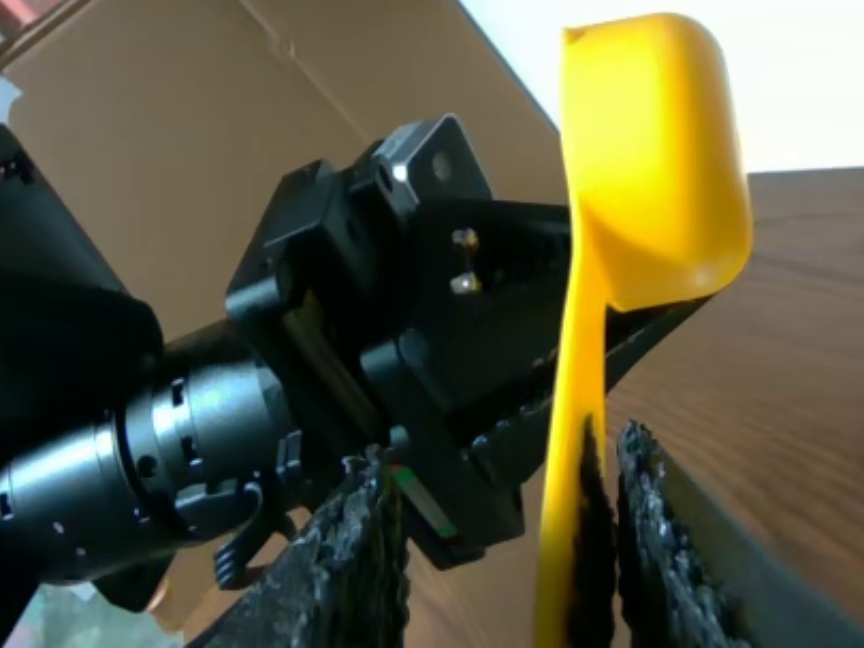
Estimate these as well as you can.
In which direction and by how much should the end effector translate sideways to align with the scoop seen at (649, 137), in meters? right: 0.025
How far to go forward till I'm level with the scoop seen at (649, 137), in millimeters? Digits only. 33
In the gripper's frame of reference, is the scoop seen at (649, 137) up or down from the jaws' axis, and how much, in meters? up: 0.044
